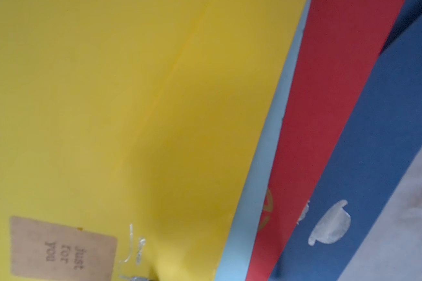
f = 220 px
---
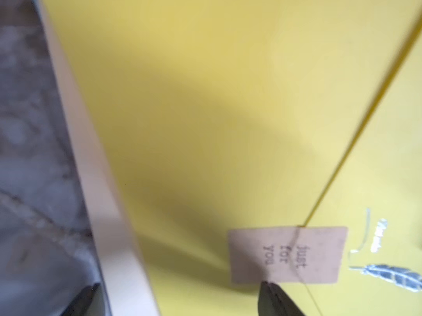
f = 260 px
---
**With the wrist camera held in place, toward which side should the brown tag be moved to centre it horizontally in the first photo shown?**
right

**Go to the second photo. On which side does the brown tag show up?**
right

